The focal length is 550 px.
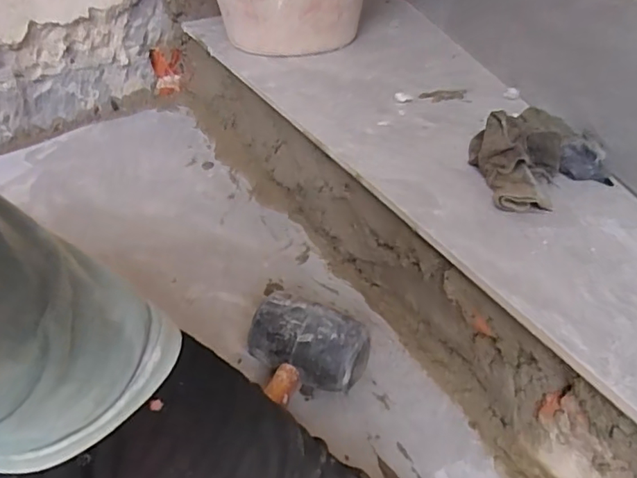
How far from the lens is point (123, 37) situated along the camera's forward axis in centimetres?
93.2

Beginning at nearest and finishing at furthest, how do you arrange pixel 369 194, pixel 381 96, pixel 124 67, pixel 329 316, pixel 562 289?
pixel 562 289 → pixel 329 316 → pixel 369 194 → pixel 381 96 → pixel 124 67

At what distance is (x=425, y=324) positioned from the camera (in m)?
0.540

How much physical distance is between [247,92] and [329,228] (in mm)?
253

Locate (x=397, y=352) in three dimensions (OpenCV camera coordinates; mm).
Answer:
(77, 111, 536)

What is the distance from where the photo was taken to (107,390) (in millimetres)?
250

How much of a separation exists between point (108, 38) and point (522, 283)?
0.804m

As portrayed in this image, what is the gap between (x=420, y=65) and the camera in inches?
30.12

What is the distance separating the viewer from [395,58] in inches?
31.02

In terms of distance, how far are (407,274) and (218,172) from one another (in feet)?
1.283

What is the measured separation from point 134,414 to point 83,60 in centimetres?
80.1

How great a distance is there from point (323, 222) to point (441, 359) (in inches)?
8.52

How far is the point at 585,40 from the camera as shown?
1.861 ft

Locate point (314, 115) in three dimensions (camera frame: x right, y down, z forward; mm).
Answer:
(-4, -139, 617)

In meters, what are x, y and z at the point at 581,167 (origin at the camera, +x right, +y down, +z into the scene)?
(0.238, -0.065, 0.496)

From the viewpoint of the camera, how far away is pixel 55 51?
868 mm

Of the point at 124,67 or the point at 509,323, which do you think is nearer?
the point at 509,323

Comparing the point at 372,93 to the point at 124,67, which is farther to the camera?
the point at 124,67

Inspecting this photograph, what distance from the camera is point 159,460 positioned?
27.5 centimetres

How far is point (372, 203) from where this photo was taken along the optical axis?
1.740 feet

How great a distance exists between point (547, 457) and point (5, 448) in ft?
1.199

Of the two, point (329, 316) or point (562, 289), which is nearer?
point (562, 289)

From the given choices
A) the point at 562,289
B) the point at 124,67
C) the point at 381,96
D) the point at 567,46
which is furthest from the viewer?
the point at 124,67
